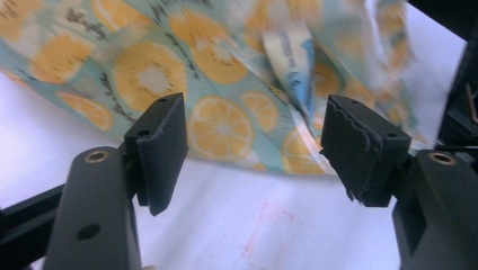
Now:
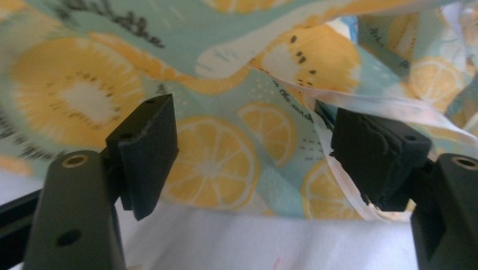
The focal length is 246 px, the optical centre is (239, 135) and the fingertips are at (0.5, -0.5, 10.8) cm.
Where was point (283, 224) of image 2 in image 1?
[269, 175]
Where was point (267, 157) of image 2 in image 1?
[259, 127]
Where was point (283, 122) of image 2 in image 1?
[269, 104]
